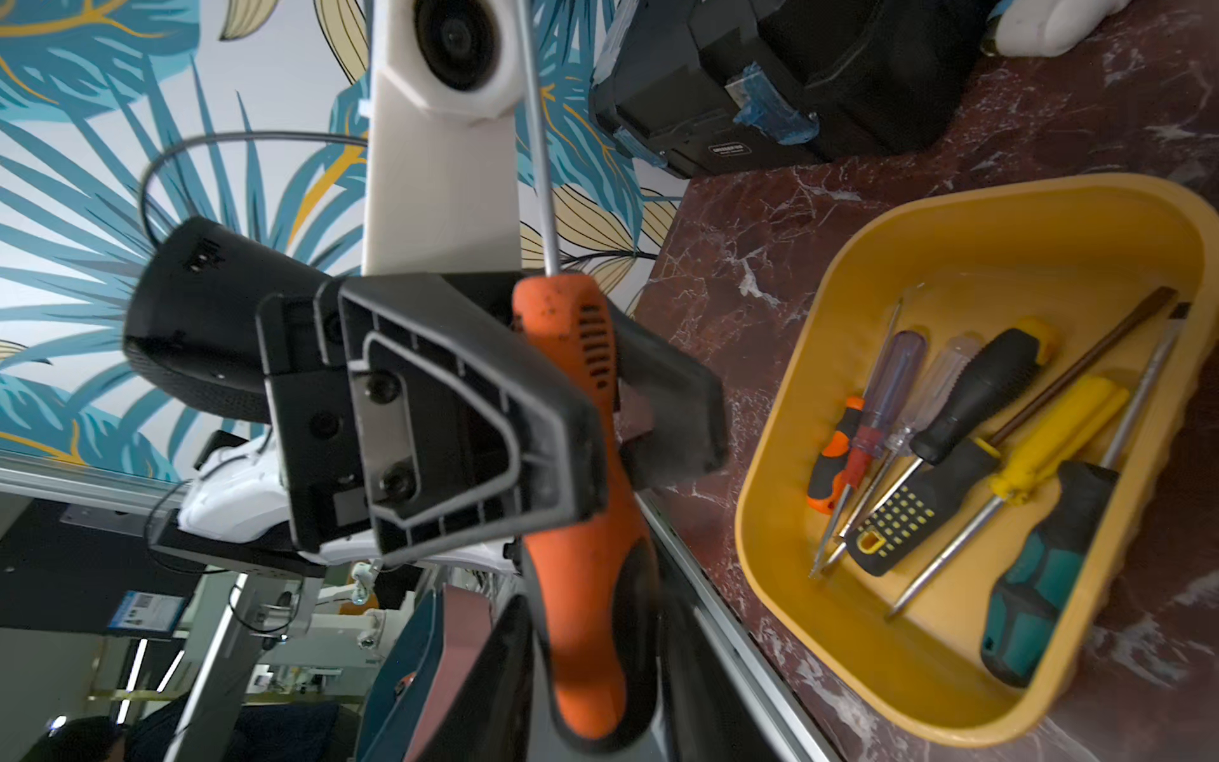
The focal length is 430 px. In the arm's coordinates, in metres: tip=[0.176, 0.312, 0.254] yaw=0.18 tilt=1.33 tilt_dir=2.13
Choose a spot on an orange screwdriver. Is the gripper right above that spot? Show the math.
Orange screwdriver: at (593, 594)
Going straight down, the gripper lands at: (1020, 679)
Offset right in the image ≈ 0.024 m (measured parallel to the ground, though from here the point appears left of the landing spot)
Offset up in the image ≈ -0.002 m
Image right, in the arm's axes = (cos(yaw), sin(yaw)) = (cos(0.18), sin(0.18)) = (0.984, 0.179)
Image up, in the arm's axes = (-sin(yaw), cos(yaw)) = (-0.179, 0.984)
Move = offset right × image right + offset up × image up = 0.024 × (0.984, 0.179) + (-0.002) × (-0.179, 0.984) = (0.024, 0.002) m
Goal = tip + move = (0.176, 0.312) + (0.024, 0.002) = (0.200, 0.314) m
Distance to move = √(0.024² + 0.002²) = 0.024 m
Lined up (within 0.02 m)? 0.024 ≥ 0.02, so no
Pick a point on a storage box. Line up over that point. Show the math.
Storage box: at (759, 528)
Going straight down, the gripper lands at: (1020, 679)
Offset right in the image ≈ -0.099 m
Offset up in the image ≈ 0.087 m
Image right, in the arm's axes = (cos(yaw), sin(yaw)) = (cos(0.18), sin(0.18)) = (0.984, 0.179)
Image up, in the arm's axes = (-sin(yaw), cos(yaw)) = (-0.179, 0.984)
Move = offset right × image right + offset up × image up = -0.099 × (0.984, 0.179) + 0.087 × (-0.179, 0.984) = (-0.113, 0.068) m
Goal = tip + move = (0.176, 0.312) + (-0.113, 0.068) = (0.063, 0.380) m
Distance to move = √((-0.113)² + 0.068²) = 0.132 m
Lined up before moving (within 0.02 m)? 0.132 ≥ 0.02, so no
